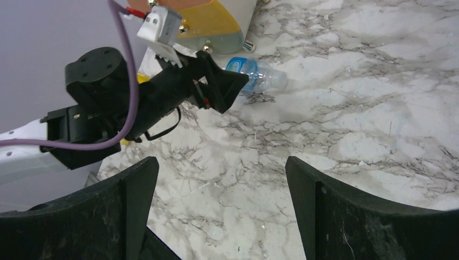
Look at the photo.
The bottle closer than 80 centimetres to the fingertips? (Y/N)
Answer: Y.
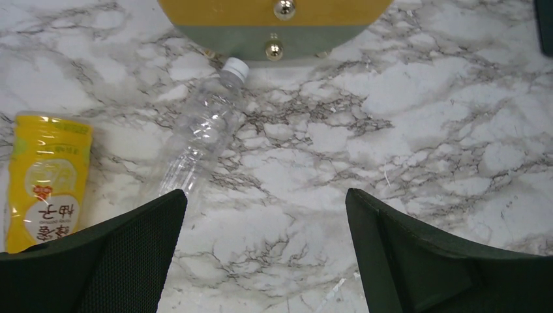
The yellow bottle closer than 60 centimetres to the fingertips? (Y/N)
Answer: Y.
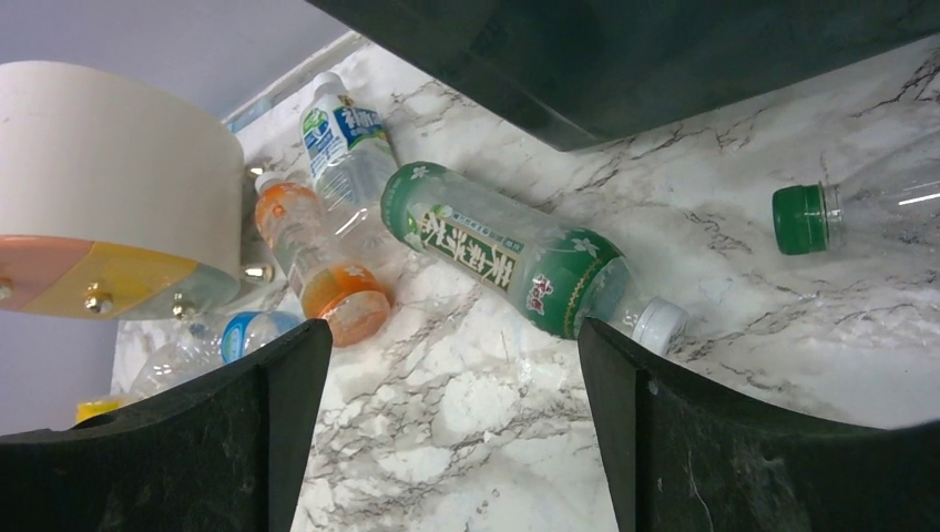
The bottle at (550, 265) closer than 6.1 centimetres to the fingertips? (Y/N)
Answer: N.
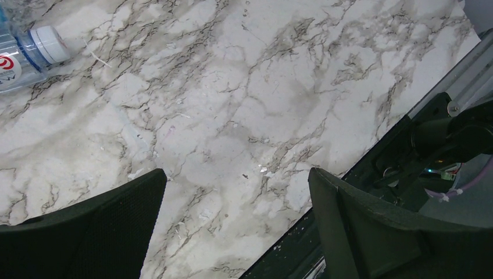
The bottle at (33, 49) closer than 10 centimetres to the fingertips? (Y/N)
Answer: N.
